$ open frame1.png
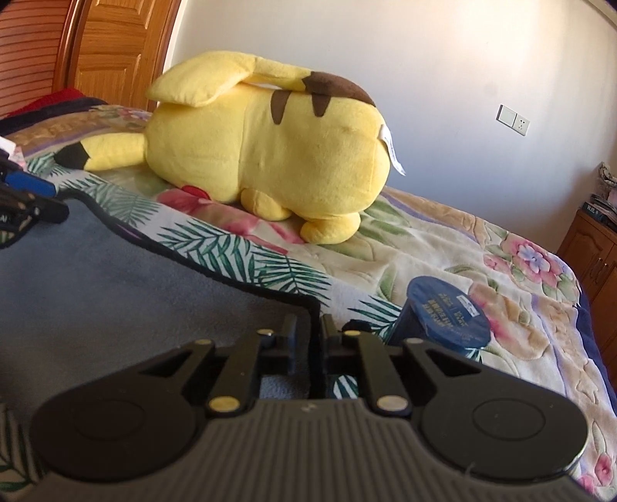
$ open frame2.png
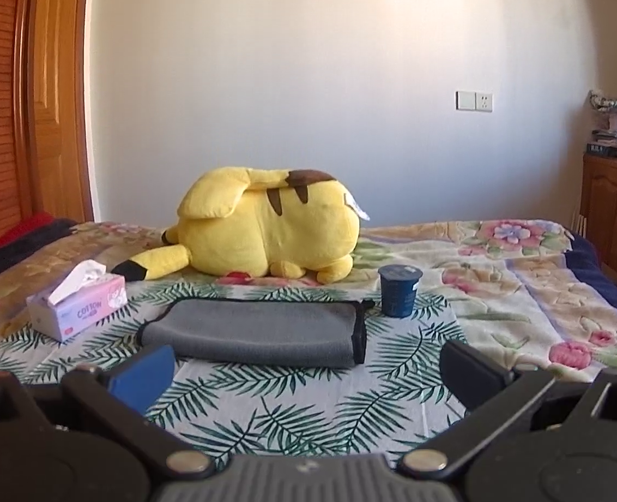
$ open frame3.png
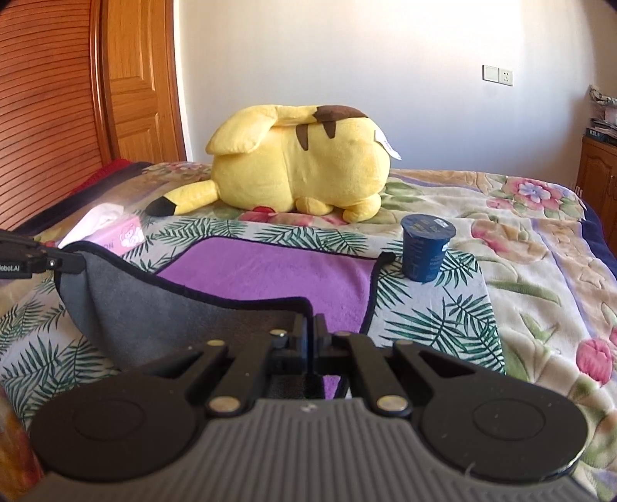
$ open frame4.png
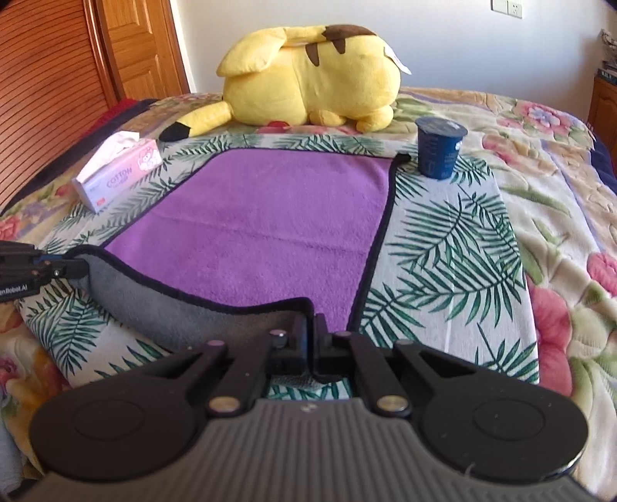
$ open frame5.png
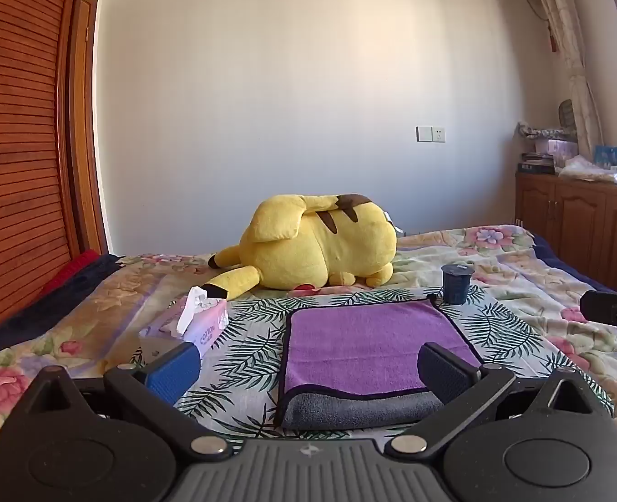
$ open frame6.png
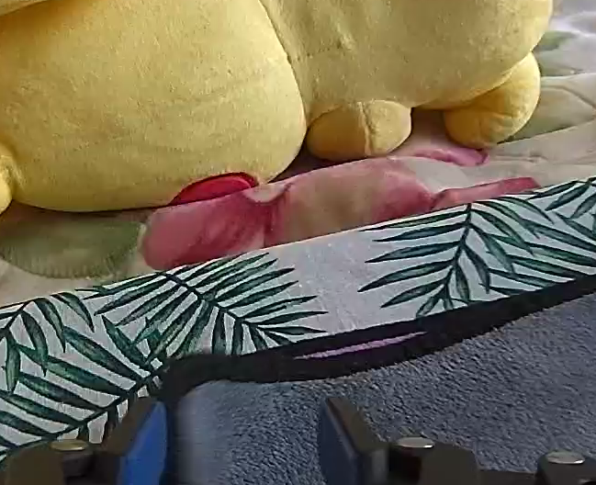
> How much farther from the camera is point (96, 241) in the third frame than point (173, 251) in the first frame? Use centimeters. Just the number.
12.8
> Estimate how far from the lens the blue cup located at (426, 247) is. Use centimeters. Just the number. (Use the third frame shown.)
30.4
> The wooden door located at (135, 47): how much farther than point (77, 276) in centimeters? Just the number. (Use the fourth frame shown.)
87.0
